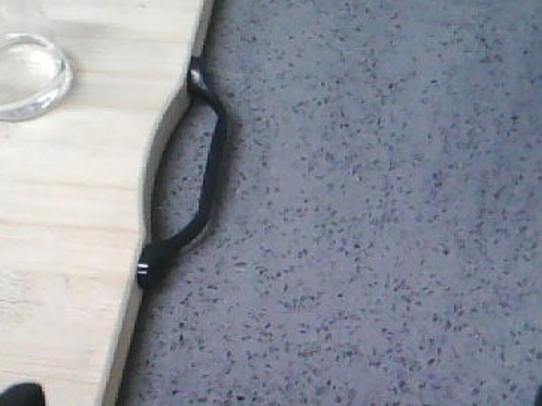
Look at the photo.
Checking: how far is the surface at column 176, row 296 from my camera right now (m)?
0.283m
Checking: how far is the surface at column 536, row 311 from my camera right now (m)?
0.269m
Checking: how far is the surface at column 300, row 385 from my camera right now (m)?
0.260m
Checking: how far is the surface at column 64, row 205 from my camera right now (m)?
0.288m
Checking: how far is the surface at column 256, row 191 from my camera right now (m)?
0.308m
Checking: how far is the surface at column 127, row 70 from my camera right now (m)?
0.327m
